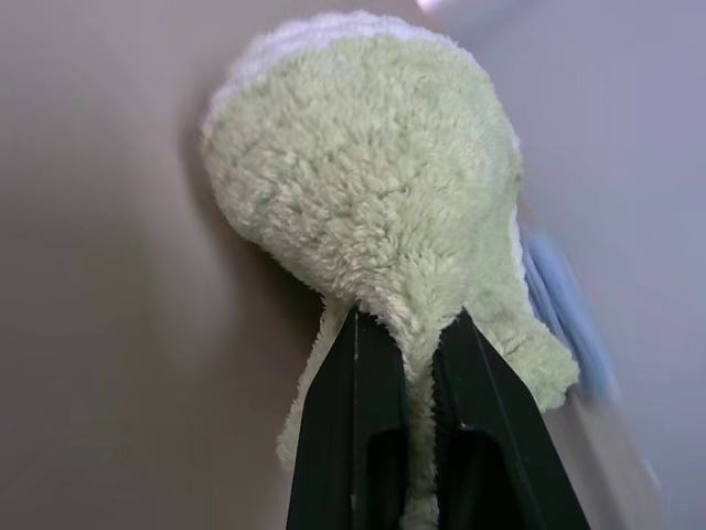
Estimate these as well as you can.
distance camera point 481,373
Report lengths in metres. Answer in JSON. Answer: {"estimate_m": 0.07}
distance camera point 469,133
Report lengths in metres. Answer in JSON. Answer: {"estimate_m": 0.09}
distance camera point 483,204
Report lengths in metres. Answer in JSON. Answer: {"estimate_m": 0.09}
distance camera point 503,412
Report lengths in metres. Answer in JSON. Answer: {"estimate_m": 0.06}
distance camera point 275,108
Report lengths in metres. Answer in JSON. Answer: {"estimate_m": 0.09}
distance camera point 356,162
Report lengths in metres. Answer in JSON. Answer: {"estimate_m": 0.08}
